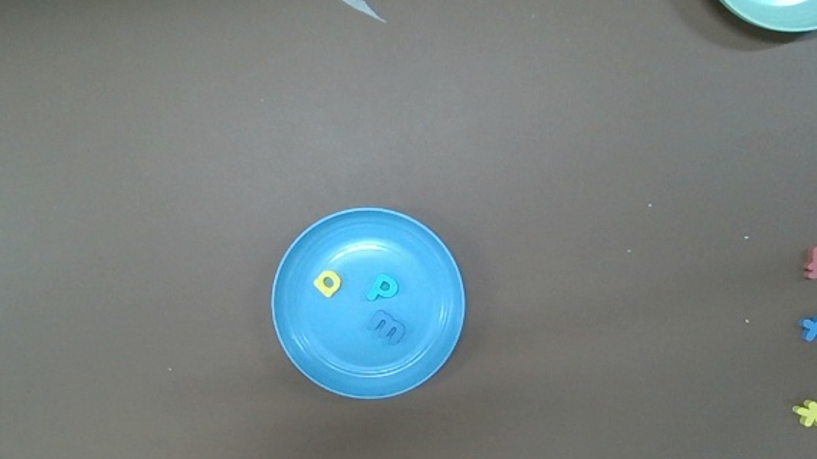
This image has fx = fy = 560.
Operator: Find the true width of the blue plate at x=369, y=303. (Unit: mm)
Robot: The width of the blue plate at x=369, y=303 is 197 millimetres.
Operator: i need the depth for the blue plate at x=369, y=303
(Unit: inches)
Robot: From the lens, the blue plate at x=369, y=303 is about 23.1 inches away.
